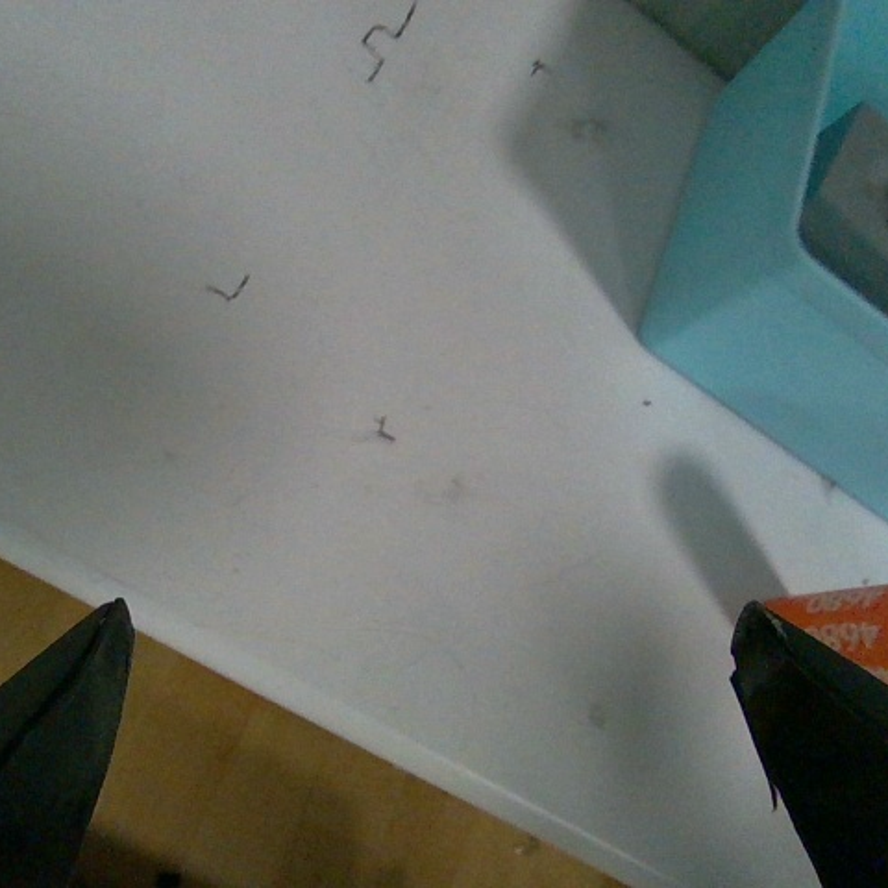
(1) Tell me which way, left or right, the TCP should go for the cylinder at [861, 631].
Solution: I'm going with right.
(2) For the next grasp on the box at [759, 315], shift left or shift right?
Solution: Should be right.
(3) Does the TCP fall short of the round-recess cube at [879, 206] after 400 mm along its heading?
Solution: nope
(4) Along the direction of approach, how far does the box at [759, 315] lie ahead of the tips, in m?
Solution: 0.246 m more.
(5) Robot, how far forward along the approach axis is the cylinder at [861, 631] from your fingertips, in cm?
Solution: Approximately 15.8 cm.
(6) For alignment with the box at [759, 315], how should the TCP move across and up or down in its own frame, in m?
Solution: In gripper coordinates, pointing the fingers straight at the box at [759, 315] calls for a shift of 0.179 m to the right and 0.044 m down.
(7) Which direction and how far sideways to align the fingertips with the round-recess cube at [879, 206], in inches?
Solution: Probably 10.4 in to the right.
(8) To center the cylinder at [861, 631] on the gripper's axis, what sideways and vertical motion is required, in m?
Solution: You'd move 0.212 m to the right and 0.155 m down.
